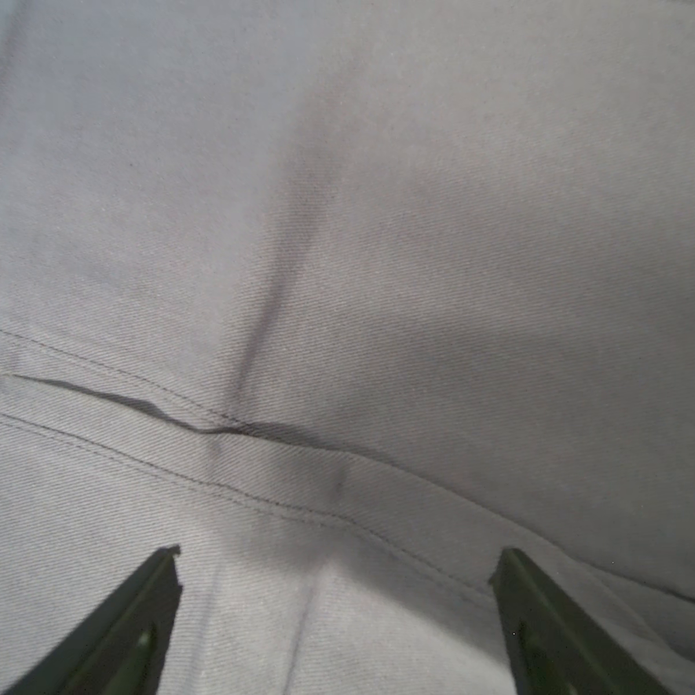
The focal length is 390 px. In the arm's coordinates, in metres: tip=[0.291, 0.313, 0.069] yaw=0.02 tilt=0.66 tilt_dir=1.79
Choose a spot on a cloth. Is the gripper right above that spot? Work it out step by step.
Cloth: pixel (348, 293)
Going straight down, the gripper lands at: (361, 519)
Offset right in the picture ≈ -0.003 m
Offset up in the picture ≈ 0.081 m
Picture right, in the arm's axes = (cos(yaw), sin(yaw)) = (cos(0.02), sin(0.02)) = (1.000, 0.020)
Picture up, in the arm's axes = (-sin(yaw), cos(yaw)) = (-0.020, 1.000)
Move = offset right × picture right + offset up × picture up = -0.003 × (1.000, 0.020) + 0.081 × (-0.020, 1.000) = (-0.005, 0.081) m
Goal = tip + move = (0.291, 0.313) + (-0.005, 0.081) = (0.286, 0.394) m
Length of the move = √((-0.005)² + 0.081²) = 0.081 m
Lined up (within 0.02 m)? 0.081 ≥ 0.02, so no
